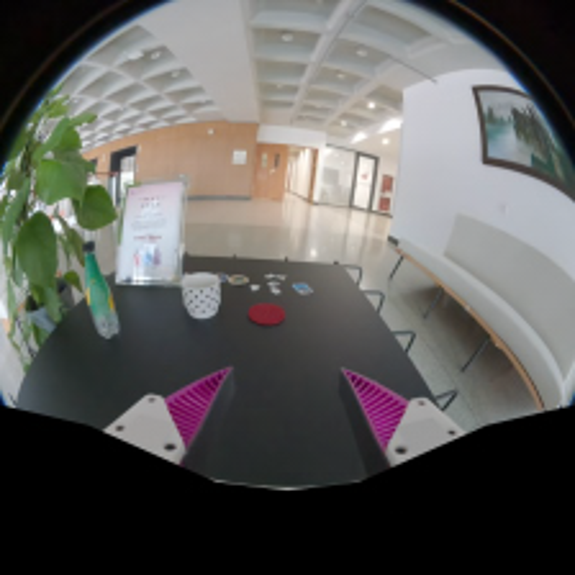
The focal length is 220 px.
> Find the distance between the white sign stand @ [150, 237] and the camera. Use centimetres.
roughly 57.3 cm
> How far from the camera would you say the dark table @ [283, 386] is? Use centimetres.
roughly 35.1 cm
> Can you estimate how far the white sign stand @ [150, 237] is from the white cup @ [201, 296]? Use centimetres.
roughly 30.8 cm
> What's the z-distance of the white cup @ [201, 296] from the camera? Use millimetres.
roughly 458 mm
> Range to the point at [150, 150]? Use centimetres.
roughly 559.7 cm
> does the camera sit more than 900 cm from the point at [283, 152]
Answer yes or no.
no
